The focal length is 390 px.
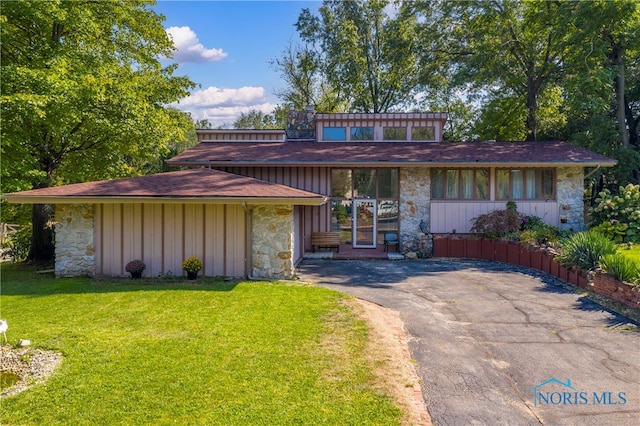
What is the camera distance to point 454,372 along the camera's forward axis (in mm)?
5059

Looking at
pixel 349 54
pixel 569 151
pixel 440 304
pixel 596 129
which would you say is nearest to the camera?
pixel 440 304

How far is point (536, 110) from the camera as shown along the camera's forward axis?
72.6 ft

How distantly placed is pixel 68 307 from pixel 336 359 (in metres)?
5.67

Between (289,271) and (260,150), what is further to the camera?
(260,150)

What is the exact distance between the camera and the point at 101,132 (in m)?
13.4

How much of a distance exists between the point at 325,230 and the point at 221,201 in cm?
608

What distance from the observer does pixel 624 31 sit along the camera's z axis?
17172mm

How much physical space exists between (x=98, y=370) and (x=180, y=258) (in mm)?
5750

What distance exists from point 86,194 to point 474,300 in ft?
31.6

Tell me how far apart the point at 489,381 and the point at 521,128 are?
21920mm

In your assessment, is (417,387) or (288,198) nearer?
(417,387)

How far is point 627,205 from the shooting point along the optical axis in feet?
45.2

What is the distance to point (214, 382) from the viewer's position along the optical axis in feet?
14.8

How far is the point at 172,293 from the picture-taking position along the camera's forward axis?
865cm

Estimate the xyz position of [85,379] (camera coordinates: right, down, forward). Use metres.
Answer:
(-2.77, 1.96, 4.62)

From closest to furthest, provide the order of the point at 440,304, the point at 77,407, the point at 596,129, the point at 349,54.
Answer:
the point at 77,407 < the point at 440,304 < the point at 596,129 < the point at 349,54

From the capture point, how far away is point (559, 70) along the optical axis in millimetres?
20672

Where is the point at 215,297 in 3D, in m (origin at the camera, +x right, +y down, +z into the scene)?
(-2.21, 1.79, 8.29)

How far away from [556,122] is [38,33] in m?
26.0

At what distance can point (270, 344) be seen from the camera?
5.64m

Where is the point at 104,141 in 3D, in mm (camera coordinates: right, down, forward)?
(-7730, -2565, 14047)

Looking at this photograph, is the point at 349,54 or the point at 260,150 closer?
the point at 260,150
